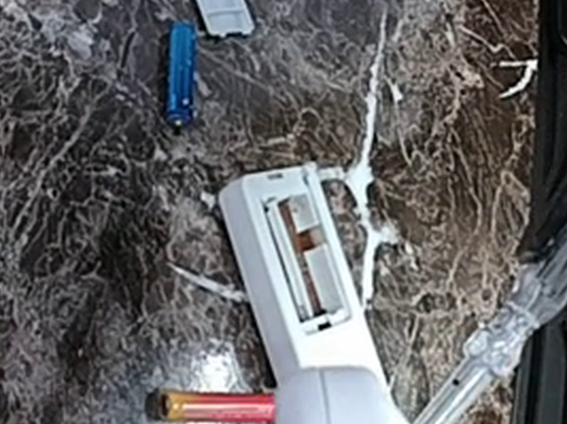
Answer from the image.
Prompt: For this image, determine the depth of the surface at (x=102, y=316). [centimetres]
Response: 23.7 cm

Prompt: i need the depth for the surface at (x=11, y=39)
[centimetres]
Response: 24.5 cm

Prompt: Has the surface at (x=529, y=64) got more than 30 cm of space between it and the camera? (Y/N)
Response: Y

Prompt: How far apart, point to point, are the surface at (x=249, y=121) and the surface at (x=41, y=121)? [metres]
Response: 0.087 m

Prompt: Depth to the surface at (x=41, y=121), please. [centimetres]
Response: 24.4 cm

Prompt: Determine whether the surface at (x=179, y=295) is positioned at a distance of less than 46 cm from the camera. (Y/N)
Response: Y

